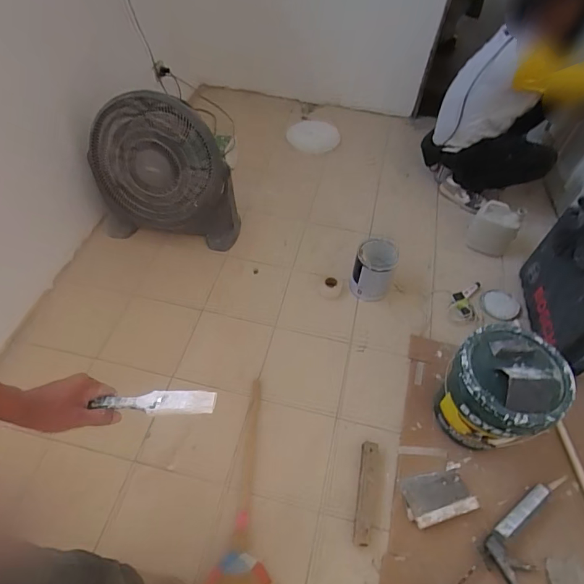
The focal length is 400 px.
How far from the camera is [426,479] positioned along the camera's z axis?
1317mm

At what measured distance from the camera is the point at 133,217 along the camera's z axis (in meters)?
1.938

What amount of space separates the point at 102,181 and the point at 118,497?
53.72 inches

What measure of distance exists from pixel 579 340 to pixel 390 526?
892 millimetres

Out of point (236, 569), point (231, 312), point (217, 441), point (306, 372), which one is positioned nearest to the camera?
point (236, 569)

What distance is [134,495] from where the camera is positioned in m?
1.276

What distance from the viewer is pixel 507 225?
5.996 ft

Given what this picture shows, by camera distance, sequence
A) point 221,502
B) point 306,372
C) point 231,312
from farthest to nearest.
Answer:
1. point 231,312
2. point 306,372
3. point 221,502

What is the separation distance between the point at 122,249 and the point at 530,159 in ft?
6.112

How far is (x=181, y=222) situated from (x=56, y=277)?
25.24 inches

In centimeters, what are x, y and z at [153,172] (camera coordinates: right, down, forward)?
(-60.6, -52.3, 178.1)

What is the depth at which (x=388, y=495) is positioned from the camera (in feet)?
4.175

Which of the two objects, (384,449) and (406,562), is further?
(384,449)

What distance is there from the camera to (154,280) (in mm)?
1843

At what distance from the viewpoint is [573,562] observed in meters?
1.191

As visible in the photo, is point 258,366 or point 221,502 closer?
point 221,502

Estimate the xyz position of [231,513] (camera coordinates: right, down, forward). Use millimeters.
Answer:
(-188, 686, 1222)

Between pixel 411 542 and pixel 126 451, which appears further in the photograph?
pixel 126 451

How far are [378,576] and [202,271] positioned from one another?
52.74 inches

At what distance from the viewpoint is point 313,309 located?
172.9cm

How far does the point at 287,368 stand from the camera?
155.7cm

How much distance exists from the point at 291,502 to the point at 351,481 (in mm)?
207

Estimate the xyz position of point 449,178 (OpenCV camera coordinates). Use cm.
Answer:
(81.9, -58.6, 212.2)
